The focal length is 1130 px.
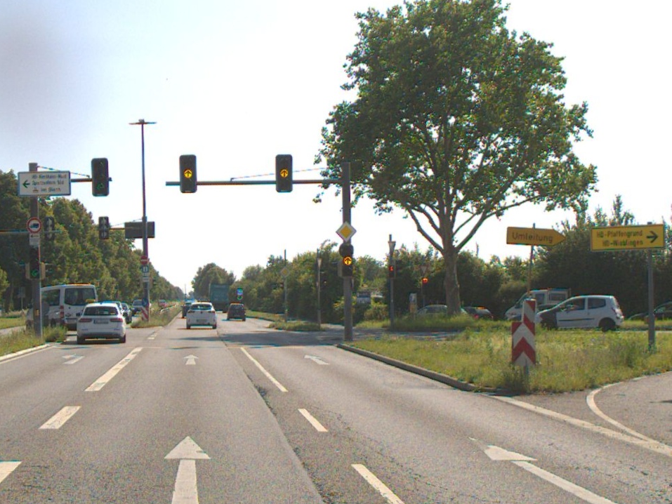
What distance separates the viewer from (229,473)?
1049cm

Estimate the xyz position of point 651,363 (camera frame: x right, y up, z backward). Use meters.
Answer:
(7.06, -2.41, -26.31)

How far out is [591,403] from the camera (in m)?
18.1

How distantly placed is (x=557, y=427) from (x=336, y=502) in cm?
628

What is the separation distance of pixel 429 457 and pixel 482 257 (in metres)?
67.6

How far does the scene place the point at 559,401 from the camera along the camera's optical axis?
18428 millimetres

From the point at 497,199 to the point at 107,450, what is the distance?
148 ft

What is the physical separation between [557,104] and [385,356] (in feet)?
91.6

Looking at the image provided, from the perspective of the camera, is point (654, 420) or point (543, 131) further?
point (543, 131)

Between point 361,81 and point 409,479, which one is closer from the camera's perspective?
point 409,479

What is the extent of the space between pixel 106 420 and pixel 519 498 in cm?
712

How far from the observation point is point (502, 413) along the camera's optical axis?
1655 centimetres

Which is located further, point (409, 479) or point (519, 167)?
point (519, 167)

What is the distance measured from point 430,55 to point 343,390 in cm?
3627

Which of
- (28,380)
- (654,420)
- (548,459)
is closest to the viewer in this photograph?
(548,459)

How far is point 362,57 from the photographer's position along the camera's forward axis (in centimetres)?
5904

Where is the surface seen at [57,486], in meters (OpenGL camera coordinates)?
(-2.38, -1.92, -9.50)

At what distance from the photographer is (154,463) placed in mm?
10883

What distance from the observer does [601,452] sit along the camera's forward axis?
40.7 feet

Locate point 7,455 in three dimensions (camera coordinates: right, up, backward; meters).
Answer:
(-3.38, -2.00, -11.38)

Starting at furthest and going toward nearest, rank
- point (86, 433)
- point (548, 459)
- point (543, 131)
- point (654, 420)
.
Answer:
point (543, 131) → point (654, 420) → point (86, 433) → point (548, 459)

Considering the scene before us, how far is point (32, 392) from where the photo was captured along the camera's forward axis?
770 inches

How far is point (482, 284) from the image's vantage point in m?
76.2
